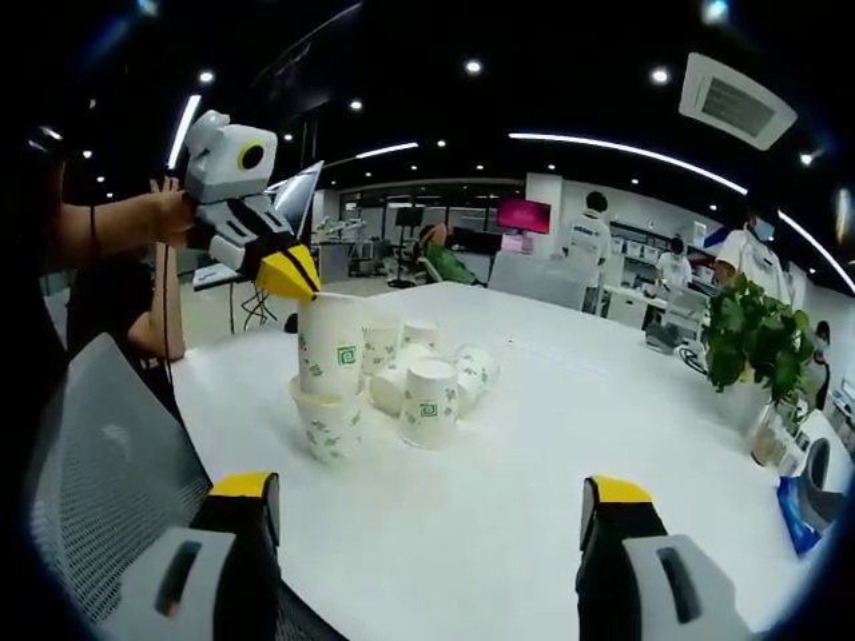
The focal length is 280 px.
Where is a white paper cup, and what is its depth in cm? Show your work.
Position in the image: (429, 417)
Endpoints: (404, 399), (457, 407)
Span in the image = √((457 − 404)² + (407 − 399)²) = 54 px
Actual span ≈ 5.7 cm
Distance from the camera = focal length × actual span ÷ span in the image = 280 × 5.7 ÷ 54 = 29.6 cm
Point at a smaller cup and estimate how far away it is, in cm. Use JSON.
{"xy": [476, 363], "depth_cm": 37.1}
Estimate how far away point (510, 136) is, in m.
2.825
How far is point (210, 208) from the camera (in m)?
0.161
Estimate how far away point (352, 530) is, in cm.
19.0
